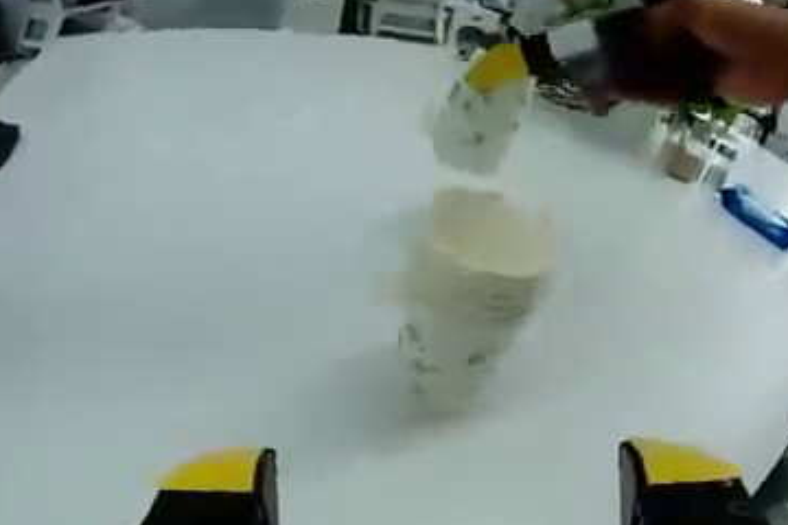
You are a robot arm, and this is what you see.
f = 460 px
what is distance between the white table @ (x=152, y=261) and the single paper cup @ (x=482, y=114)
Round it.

Just about 27 centimetres.

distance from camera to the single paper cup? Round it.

33 centimetres.

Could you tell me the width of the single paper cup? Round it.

Looks like 6 centimetres.

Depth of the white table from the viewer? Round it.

Approximately 30 centimetres.

